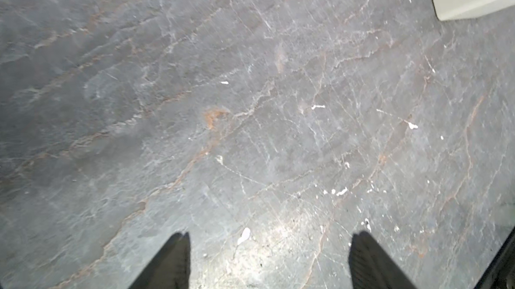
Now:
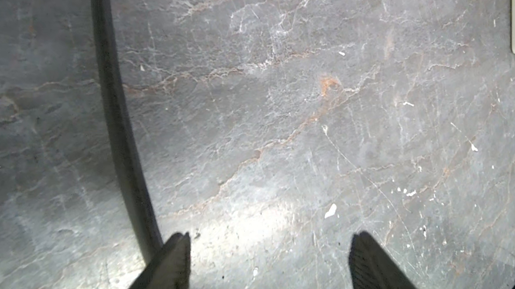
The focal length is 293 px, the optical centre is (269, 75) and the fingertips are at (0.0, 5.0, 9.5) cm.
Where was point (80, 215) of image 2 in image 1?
out of view
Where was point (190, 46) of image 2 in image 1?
[43, 127]
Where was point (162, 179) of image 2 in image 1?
[34, 258]
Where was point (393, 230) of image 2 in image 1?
[326, 234]
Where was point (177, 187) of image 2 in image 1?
[53, 261]
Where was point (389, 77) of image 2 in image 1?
[288, 88]
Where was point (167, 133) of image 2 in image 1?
[32, 214]
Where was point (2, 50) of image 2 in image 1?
out of view
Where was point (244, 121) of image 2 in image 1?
[119, 179]
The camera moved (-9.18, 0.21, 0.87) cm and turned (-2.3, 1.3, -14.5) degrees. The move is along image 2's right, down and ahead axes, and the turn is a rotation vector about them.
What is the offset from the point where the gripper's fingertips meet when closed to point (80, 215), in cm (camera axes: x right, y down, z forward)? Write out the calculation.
In image 1: out of view, so can't triangulate
Depth by eye ~ 12.5 cm
Right of the camera ~ -8.1 cm
Down from the camera ~ 5.6 cm
Offset = (right, down, depth) - fingertips = (-8.1, 5.6, 12.5) - (0.0, 5.0, 9.5) = (-8.1, 0.6, 3.0) cm
Between the fingers? no
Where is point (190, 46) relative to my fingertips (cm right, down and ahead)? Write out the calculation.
In image 1: (43, 127)
Lens distortion: small
Corrected for the turn = (43, 127) rotated by (2.3, -1.3, 14.5) degrees = (28, 56)
Shift in x = 28 - 190 = -162 px
Pixels from centre = 28 - 269 = -241 px
Depth = (focal length * move right - pixels from centre * move ahead) / shift = (293 * (-9.18) - (-241) * 0.87) / (-162) = (-2689.74 - (-209.67)) / (-162) = -2480.07 / (-162) = 15.3 cm
Right of the camera = (x - centre x) * depth / focal length = (190 - 269) * 15.3 / 293 = -4.1 cm
Down from the camera = (y - centre y) * depth / focal length = (46 - 75) * 15.3 / 293 = -1.5 cm
Offset = (right, down, depth) - fingertips = (-4.1, -1.5, 15.3) - (0.0, 5.0, 9.5) = (-4.1, -6.5, 5.8) cm
Between the fingers? no
